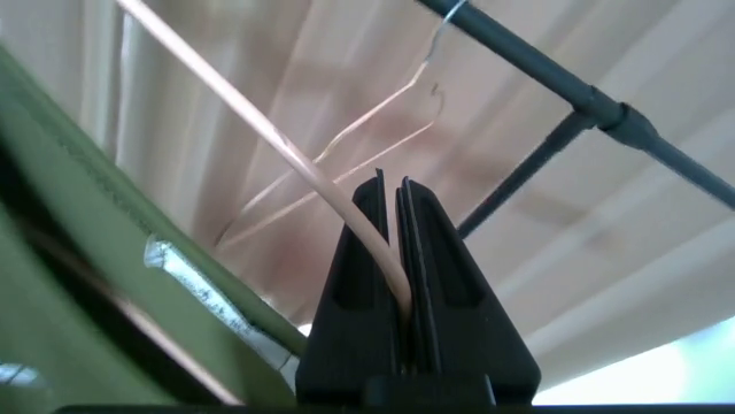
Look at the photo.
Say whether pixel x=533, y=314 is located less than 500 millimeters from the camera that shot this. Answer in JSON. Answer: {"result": false}
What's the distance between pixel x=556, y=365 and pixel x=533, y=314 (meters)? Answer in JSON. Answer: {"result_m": 0.208}
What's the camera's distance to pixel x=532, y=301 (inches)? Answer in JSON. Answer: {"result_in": 36.8}
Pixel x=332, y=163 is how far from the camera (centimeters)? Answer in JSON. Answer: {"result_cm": 80.6}
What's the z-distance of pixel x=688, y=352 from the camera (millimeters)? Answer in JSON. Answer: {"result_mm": 848}
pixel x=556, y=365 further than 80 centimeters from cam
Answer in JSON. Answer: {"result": true}
